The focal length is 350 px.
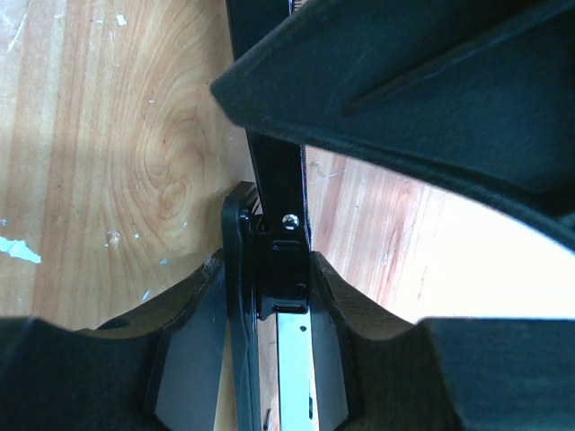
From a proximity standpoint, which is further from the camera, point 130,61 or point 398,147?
point 130,61

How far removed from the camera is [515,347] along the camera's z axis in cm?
3.2

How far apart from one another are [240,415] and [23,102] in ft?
0.463

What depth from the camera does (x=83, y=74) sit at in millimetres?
103

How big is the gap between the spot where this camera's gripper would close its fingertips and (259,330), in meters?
0.034

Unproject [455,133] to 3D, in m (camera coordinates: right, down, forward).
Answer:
(0.037, -0.018, 0.076)

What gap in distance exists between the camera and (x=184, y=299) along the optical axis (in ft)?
0.301

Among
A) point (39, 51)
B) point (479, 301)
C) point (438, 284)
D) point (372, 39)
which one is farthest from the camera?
point (479, 301)

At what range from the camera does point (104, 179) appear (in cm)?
11.4

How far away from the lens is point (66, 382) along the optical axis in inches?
1.57

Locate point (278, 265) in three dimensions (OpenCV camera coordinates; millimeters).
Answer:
(-2, 20, 135)

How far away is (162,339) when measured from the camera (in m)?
0.062

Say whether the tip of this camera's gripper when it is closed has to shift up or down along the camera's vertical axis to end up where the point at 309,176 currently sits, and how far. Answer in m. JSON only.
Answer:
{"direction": "up", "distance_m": 0.039}

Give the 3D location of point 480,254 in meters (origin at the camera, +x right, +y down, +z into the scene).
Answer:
(0.260, 0.055, 0.463)

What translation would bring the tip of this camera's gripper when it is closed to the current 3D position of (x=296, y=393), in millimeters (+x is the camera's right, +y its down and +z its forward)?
(12, 60, 4)

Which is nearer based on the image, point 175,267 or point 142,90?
point 142,90

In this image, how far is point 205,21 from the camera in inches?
4.94

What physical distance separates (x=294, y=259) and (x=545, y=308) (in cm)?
51.8

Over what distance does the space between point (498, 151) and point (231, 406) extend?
176mm

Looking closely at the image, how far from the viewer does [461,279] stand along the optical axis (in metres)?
0.431

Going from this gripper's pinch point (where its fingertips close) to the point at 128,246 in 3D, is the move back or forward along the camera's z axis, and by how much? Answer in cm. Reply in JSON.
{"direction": "back", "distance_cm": 2.4}

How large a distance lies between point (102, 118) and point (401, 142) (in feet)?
0.296

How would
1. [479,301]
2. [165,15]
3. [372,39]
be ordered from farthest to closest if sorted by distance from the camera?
[479,301] → [165,15] → [372,39]

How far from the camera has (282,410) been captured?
15.6cm

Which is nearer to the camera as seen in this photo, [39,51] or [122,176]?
[39,51]

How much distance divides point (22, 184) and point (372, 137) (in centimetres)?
9.8

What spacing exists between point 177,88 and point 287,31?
0.195 ft
